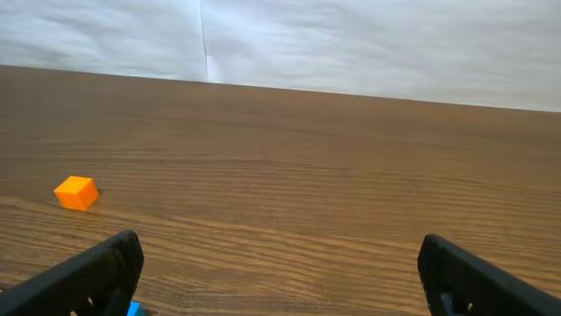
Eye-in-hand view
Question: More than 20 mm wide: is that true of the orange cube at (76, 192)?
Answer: Yes.

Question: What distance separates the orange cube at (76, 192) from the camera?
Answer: Somewhere near 30.6 cm.

